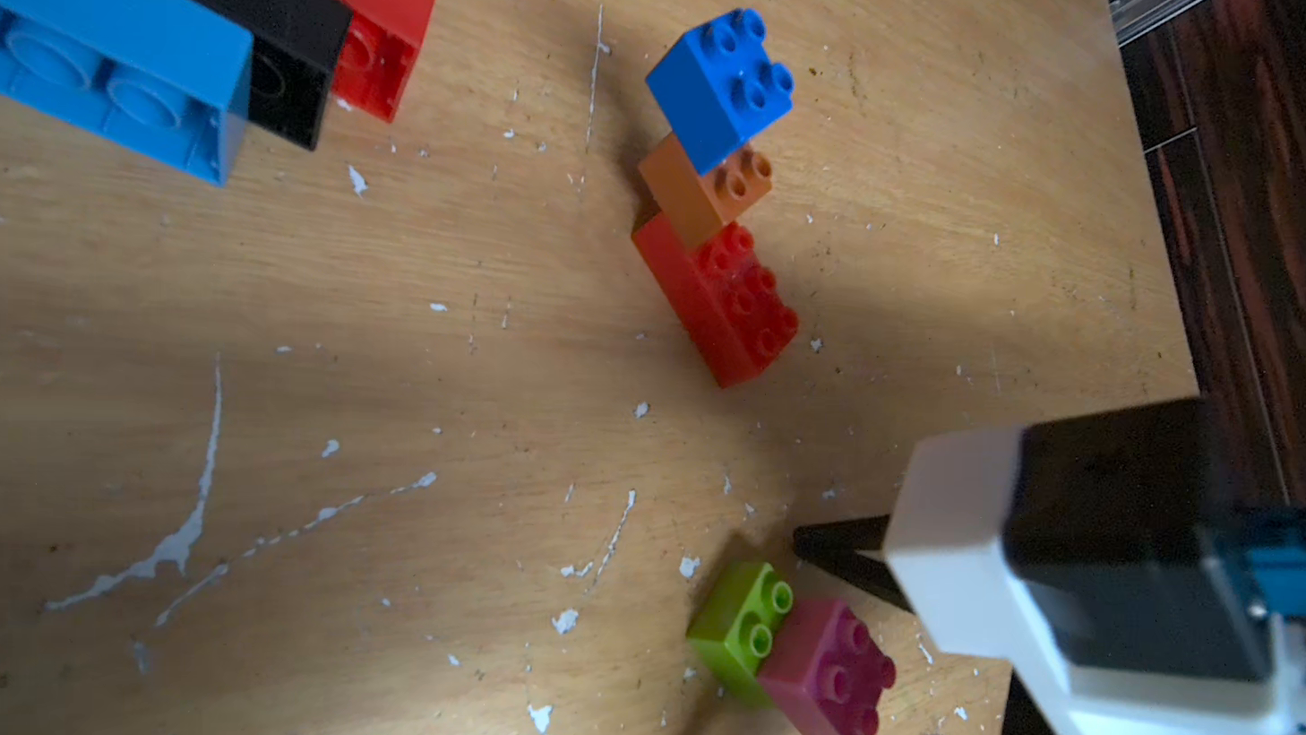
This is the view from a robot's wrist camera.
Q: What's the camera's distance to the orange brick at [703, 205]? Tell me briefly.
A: Somewhere near 191 millimetres.
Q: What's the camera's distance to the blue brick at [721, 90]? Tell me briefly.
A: Somewhere near 170 millimetres.
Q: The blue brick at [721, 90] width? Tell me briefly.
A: 36 millimetres, roughly.
